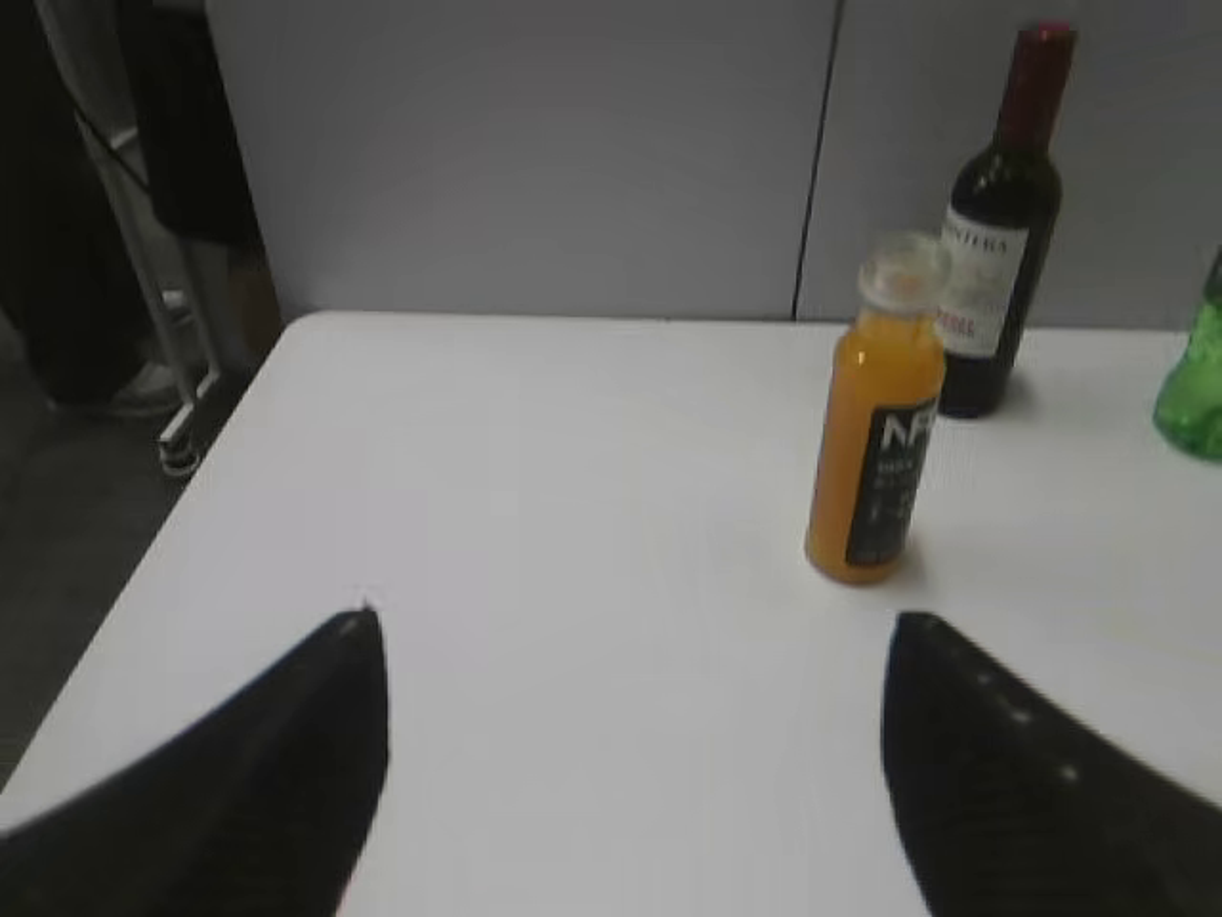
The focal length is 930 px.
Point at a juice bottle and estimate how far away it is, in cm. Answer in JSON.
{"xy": [888, 363], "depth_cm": 45.0}
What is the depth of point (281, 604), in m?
0.530
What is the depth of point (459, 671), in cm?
48.6
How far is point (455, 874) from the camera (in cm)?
39.9
